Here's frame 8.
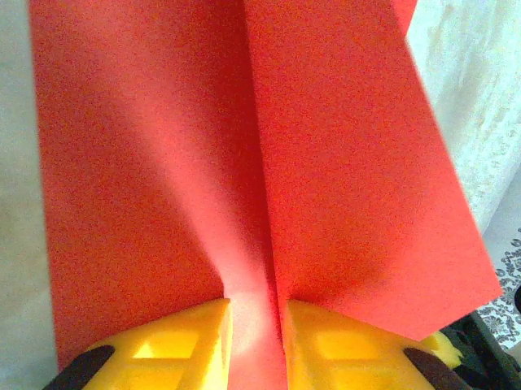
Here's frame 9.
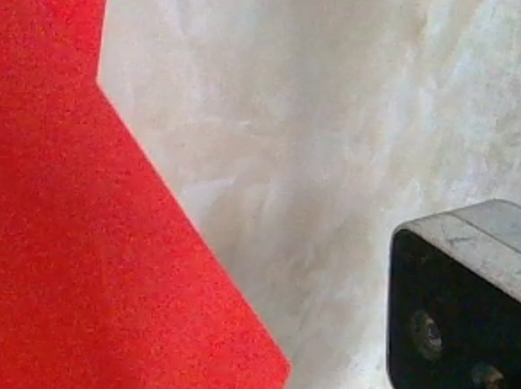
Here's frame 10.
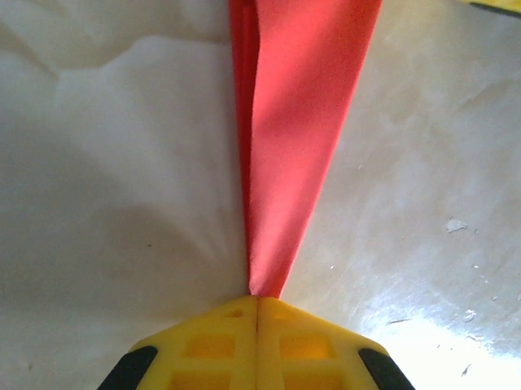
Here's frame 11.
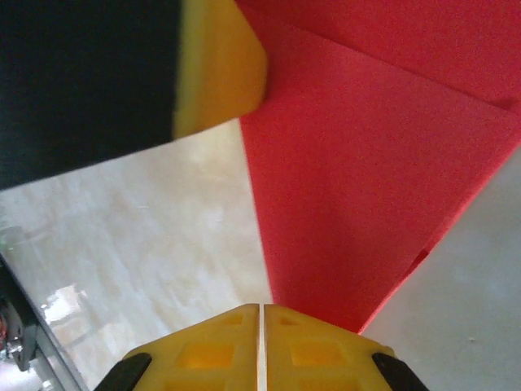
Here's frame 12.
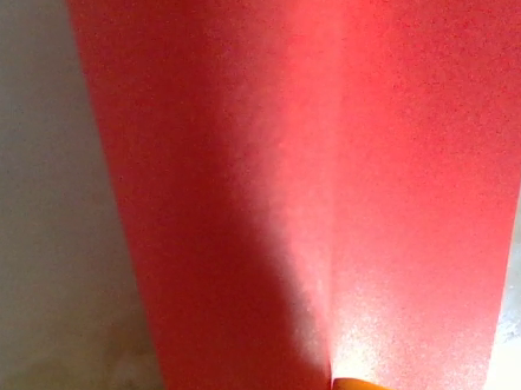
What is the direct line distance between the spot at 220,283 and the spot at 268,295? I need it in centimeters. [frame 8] 2.4
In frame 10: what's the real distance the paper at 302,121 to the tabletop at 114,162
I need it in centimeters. 4.5
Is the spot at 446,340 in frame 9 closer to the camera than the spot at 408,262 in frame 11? No.
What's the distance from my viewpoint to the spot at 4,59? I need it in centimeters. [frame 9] 7.7
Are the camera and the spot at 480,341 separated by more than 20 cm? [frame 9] No.
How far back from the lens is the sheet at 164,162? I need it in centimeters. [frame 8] 6.0
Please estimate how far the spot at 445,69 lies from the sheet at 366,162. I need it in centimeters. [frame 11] 2.7
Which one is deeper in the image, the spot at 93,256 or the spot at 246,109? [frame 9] spot at 246,109
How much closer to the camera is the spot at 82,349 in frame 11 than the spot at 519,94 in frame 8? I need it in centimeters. 5.5
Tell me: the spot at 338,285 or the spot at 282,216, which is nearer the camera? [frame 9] spot at 282,216
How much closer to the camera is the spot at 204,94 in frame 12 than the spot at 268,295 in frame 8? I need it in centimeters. 4.4
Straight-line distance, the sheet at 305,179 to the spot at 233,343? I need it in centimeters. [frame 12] 2.7
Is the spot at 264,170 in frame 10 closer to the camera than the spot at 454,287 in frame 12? Yes.
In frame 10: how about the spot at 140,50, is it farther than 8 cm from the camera No.
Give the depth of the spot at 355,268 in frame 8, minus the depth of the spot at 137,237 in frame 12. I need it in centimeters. 2.0
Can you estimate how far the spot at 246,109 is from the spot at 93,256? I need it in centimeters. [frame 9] 7.3
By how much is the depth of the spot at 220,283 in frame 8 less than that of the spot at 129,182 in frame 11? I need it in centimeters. 6.5
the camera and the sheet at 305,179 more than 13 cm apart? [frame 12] No.
